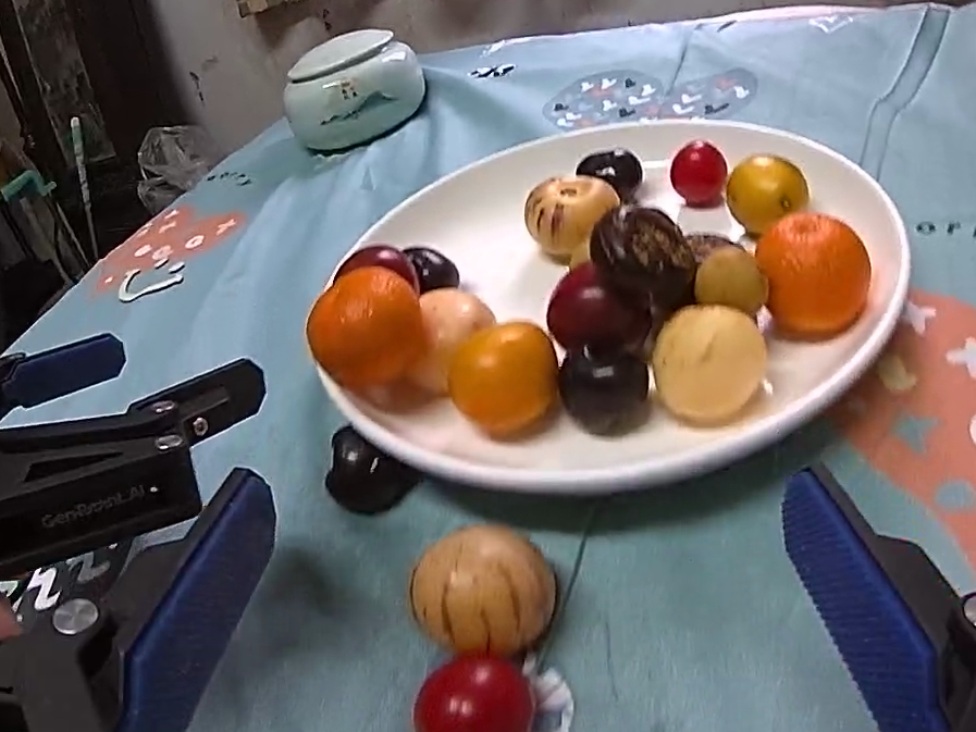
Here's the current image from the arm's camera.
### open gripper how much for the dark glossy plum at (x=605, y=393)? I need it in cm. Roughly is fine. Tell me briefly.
The width of the dark glossy plum at (x=605, y=393) is 3cm.

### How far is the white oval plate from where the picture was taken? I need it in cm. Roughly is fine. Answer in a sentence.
From the viewpoint of this photo, the white oval plate is 37cm away.

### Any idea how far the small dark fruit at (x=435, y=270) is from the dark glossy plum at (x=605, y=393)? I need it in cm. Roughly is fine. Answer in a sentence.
Measured point to point, the small dark fruit at (x=435, y=270) and the dark glossy plum at (x=605, y=393) are 12cm apart.

